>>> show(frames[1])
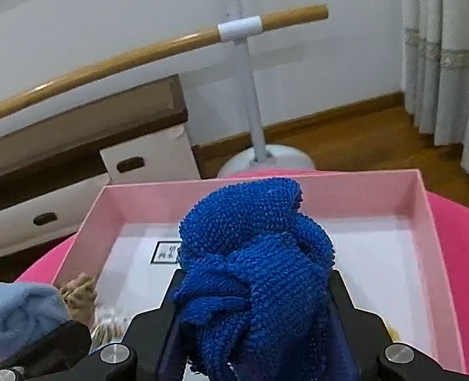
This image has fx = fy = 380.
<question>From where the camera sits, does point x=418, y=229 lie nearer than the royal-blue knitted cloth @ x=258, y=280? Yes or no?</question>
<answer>no</answer>
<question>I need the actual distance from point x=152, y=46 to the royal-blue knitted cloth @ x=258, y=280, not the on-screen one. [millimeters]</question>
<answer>1124 millimetres</answer>
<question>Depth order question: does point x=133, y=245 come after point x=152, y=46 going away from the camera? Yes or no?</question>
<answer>no</answer>
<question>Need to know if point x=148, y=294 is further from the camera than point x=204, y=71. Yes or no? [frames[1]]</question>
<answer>no</answer>
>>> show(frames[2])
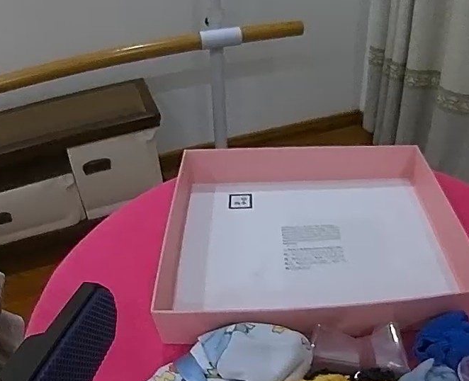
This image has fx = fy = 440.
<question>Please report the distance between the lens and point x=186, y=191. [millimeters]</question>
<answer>483 millimetres</answer>
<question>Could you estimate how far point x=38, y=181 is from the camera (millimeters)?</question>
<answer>1315 millimetres</answer>
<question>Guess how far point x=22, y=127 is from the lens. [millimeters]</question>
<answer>1360 millimetres</answer>
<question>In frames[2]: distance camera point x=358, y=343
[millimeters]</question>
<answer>305 millimetres</answer>
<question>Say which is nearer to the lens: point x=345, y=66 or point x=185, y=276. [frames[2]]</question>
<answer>point x=185, y=276</answer>
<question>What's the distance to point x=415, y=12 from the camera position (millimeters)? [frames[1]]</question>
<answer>1297 millimetres</answer>
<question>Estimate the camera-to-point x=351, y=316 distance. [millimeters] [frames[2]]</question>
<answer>311 millimetres</answer>
